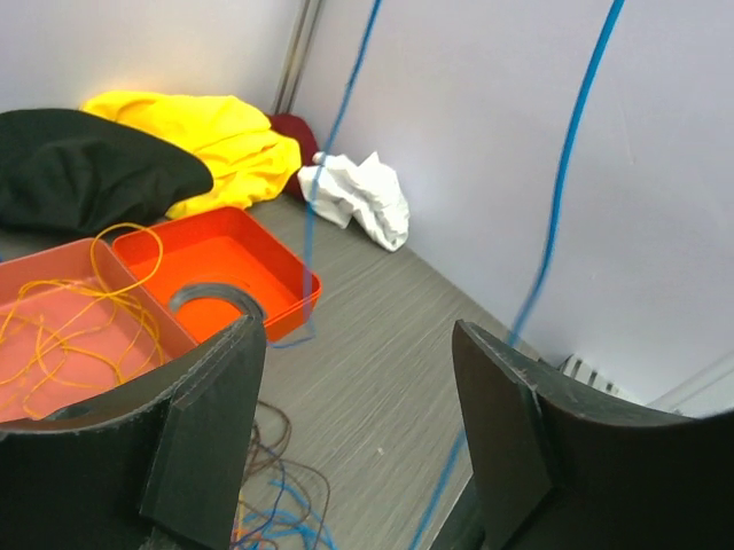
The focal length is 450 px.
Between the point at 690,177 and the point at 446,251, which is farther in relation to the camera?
the point at 446,251

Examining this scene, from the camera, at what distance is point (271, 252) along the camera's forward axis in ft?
1.998

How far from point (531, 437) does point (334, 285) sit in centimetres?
58.7

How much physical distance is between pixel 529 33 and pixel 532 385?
0.683m

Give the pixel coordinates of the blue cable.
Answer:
(559,195)

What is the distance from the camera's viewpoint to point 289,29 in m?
0.810

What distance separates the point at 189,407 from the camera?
0.085 metres

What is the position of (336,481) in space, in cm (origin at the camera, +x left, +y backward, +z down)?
(3.2, -45.4, 20.7)

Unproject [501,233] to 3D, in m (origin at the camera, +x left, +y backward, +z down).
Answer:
(-0.225, -0.758, -0.074)

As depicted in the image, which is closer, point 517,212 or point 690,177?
point 690,177

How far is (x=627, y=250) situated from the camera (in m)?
0.657

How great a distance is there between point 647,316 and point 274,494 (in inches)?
23.14

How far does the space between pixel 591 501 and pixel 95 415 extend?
0.075m

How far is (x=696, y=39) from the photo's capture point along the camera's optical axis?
0.534 meters

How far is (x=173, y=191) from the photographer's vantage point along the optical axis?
601 mm

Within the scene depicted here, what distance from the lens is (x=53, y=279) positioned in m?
0.472

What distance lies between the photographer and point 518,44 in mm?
643

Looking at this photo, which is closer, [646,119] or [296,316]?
[296,316]
